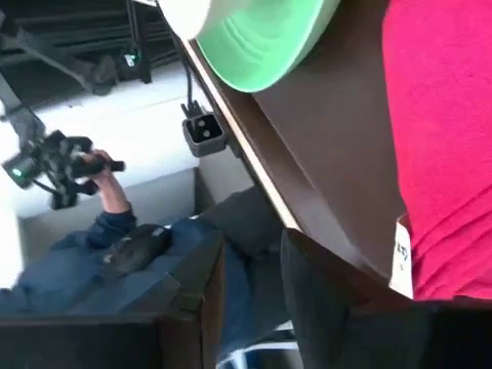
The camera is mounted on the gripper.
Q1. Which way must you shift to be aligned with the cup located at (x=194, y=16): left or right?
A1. Left.

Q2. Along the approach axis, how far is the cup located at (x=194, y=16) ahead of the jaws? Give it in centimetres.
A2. About 13.8 centimetres.

